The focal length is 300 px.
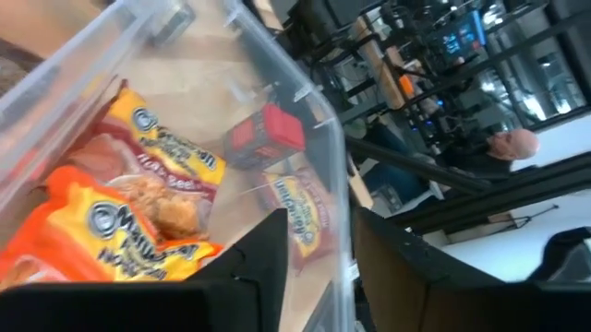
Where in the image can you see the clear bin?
(322, 158)

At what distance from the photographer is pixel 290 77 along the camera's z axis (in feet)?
0.894

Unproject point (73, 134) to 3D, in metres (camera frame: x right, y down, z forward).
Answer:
(-0.147, -0.023, 0.194)

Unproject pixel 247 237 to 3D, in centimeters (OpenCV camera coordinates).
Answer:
(-1.3, 1.8, 7.9)

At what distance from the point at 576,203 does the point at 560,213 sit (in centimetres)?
22.4

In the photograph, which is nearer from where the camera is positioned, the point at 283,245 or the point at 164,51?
the point at 283,245

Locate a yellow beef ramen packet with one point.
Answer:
(171, 158)

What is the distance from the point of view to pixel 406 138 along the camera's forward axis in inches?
75.44

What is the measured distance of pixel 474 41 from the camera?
262.0 cm

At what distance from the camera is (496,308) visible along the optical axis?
41 millimetres

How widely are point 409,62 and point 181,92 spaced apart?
74.10 inches

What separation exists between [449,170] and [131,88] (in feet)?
1.405

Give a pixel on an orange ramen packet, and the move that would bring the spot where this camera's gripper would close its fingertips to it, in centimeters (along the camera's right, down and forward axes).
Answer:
(102, 230), offset (-12.9, 1.8, 7.1)

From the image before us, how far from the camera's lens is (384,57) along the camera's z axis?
164.8 centimetres

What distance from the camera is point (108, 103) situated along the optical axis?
22.6 centimetres

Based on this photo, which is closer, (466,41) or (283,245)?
(283,245)

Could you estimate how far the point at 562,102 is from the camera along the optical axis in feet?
12.067

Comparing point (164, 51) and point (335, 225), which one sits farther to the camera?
point (164, 51)

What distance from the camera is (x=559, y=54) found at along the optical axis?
3545mm

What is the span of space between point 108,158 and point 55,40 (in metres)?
0.138
